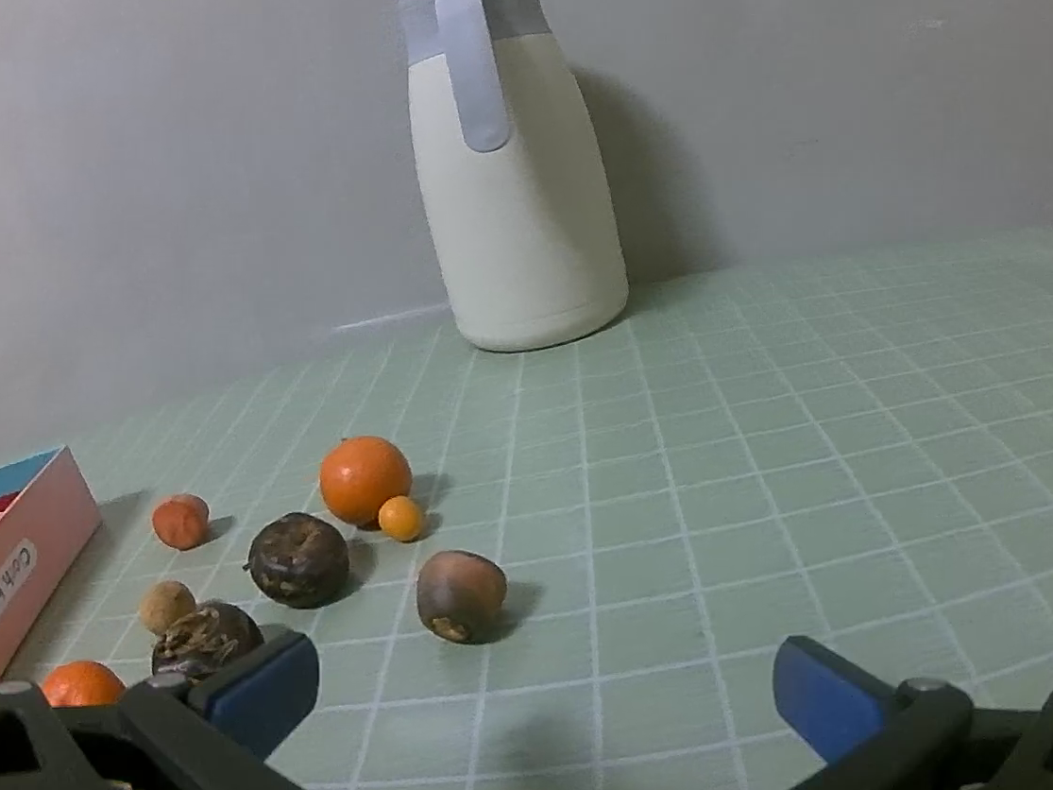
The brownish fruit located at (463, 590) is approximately 3 cm in width.
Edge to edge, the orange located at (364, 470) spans 4 cm.
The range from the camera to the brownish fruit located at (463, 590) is 23 cm.
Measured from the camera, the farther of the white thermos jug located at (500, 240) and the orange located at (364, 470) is the white thermos jug.
